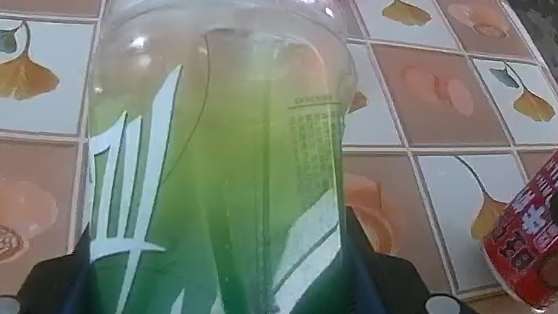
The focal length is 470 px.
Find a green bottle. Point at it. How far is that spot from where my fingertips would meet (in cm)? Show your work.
Where the fingertips would meet: pixel (223, 225), depth: about 13.1 cm
Green bottle: pixel (222, 228), depth: about 8.7 cm
Ahead = object depth - fingertip depth = 8.7 - 13.1 = -4.4 cm
Right of the fingertips: about 0.0 cm
Down from the fingertips: about -1.1 cm
Straight-line distance = sqrt(ahead^2 + right^2 + down^2) = sqrt((-4.4)^2 + 0.0^2 + (-1.1)^2) = 4.5 cm
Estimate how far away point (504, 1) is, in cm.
44.9
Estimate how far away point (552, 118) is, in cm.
32.9
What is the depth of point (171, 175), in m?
0.090
